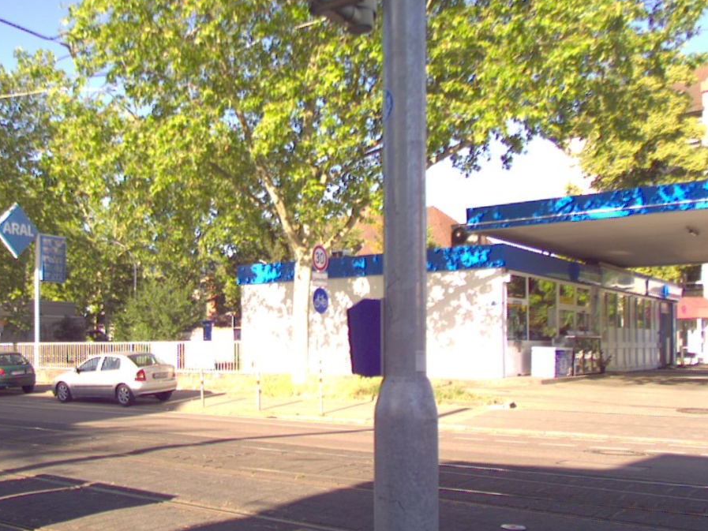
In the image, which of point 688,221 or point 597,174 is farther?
point 597,174

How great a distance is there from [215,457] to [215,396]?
13695mm

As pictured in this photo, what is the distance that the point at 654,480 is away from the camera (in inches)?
331

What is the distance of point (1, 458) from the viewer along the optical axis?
8.92m

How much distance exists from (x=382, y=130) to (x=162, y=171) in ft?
59.0

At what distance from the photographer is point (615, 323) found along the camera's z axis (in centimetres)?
3511

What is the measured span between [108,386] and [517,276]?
12620 mm

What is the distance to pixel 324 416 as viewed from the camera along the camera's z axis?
17.4 metres

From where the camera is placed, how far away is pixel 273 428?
46.9 ft

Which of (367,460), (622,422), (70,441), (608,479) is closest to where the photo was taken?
(608,479)

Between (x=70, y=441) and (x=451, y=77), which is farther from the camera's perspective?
(x=70, y=441)

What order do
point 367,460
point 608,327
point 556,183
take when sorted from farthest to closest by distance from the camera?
1. point 556,183
2. point 608,327
3. point 367,460

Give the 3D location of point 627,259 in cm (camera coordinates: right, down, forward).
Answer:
(1047, -13, 3404)

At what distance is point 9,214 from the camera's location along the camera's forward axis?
31.6m

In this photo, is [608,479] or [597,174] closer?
[608,479]

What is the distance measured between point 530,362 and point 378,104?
80.8 feet

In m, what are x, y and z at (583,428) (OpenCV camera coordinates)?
(4.04, 2.90, 15.14)

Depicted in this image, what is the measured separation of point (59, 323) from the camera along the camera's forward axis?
54212 millimetres

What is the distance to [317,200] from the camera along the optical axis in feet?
67.7

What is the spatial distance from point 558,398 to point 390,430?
6258mm

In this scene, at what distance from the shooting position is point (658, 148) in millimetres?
54620

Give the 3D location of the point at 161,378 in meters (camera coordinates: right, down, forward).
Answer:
(-5.17, 2.94, 20.61)

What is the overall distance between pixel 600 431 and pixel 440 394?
207 inches
